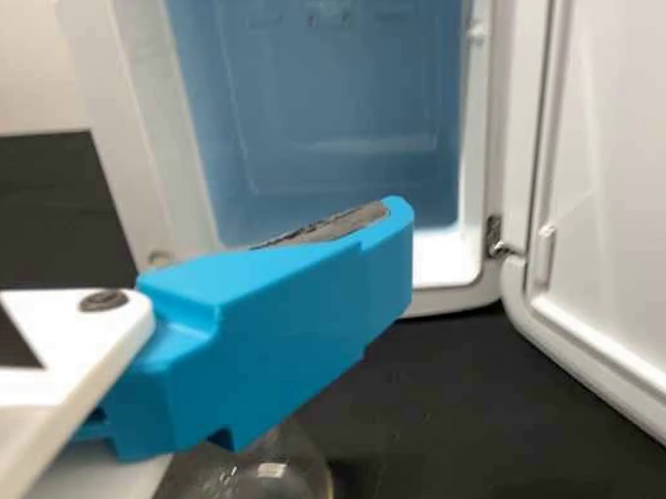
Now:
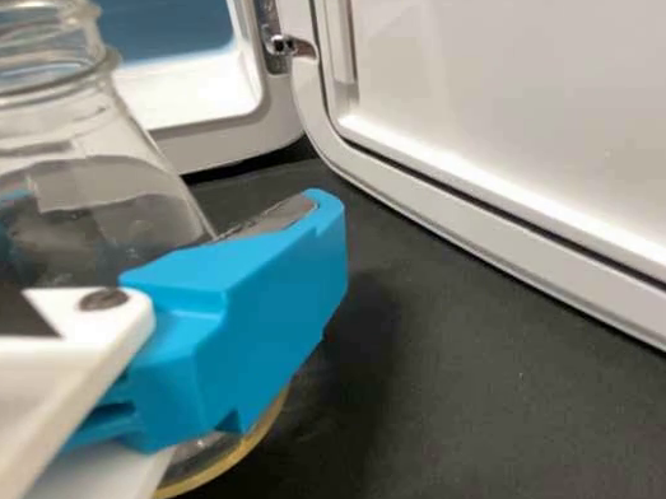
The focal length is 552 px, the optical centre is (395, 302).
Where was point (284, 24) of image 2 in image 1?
[505, 239]
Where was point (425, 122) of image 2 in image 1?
[594, 319]
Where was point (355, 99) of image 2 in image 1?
[545, 289]
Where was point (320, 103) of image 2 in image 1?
[519, 289]
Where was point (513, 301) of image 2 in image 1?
[644, 450]
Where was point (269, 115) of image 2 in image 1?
[480, 284]
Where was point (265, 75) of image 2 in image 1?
[483, 262]
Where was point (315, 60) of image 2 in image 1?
[522, 262]
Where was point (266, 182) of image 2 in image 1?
[469, 328]
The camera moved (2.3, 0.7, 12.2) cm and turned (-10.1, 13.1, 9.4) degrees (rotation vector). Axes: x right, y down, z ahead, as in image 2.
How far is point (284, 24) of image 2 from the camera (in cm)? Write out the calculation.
In image 1: (505, 239)
Lens distortion: small
Corrected for the turn = (505, 239) rotated by (10.1, -13.1, -9.4) degrees = (359, 132)
Disparity in y = 132 - 24 = 108 px
Pixels from centre = 132 - 302 = -170 px
Depth = (focal length * move down - pixels from centre * move ahead) / disparity = (552 * 0.7 - (-170) * 12.2) / 108 = (386.4 - (-2074)) / 108 = 2460.4 / 108 = 22.8 cm
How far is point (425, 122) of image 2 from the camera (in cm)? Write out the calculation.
In image 1: (594, 319)
Lens distortion: small
Corrected for the turn = (594, 319) rotated by (10.1, -13.1, -9.4) degrees = (454, 201)
Disparity in y = 201 - 122 = 79 px
Pixels from centre = 201 - 302 = -101 px
Depth = (focal length * move down - pixels from centre * move ahead) / disparity = (552 * 0.7 - (-101) * 12.2) / 79 = (386.4 - (-1232.2)) / 79 = 1618.6 / 79 = 20.5 cm
